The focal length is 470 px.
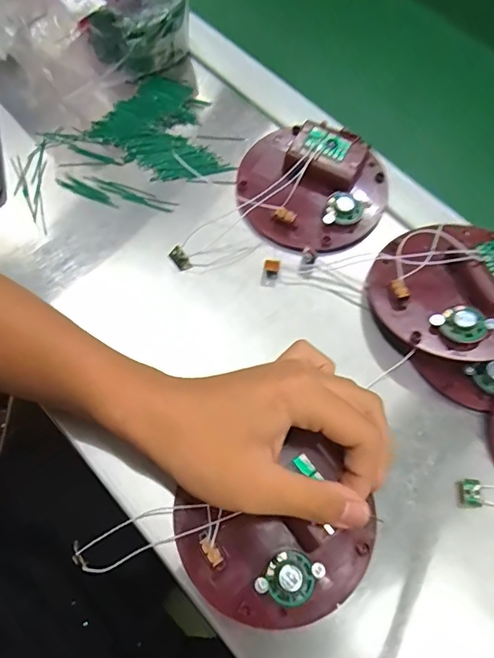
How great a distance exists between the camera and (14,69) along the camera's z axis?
452 millimetres

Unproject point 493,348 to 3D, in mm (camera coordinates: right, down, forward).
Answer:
(163, 13, 309)

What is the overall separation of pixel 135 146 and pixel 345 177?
0.595 ft

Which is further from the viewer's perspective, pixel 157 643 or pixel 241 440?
pixel 157 643

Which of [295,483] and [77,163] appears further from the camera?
[77,163]

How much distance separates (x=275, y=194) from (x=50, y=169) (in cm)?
19.8

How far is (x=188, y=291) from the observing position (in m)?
0.354

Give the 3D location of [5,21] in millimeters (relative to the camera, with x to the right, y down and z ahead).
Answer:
(-213, -272, 414)

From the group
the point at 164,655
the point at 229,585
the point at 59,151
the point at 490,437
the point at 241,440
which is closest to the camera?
the point at 241,440

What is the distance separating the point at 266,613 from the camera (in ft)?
0.879

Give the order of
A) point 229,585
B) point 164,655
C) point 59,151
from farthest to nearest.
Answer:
point 59,151 > point 164,655 > point 229,585

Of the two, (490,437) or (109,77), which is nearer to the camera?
(490,437)

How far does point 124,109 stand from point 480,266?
32.5 cm

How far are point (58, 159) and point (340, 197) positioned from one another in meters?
0.244

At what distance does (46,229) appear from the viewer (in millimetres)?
377

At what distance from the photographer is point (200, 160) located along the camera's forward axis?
1.323 ft

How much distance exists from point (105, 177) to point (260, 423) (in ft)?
0.885

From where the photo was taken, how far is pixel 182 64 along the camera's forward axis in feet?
1.480

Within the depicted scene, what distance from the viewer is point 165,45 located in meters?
0.423

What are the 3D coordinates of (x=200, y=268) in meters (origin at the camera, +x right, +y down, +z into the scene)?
(-0.036, -0.047, 0.366)

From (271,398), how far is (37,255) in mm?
238

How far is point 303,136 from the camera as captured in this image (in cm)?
38.3

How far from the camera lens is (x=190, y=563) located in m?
0.278
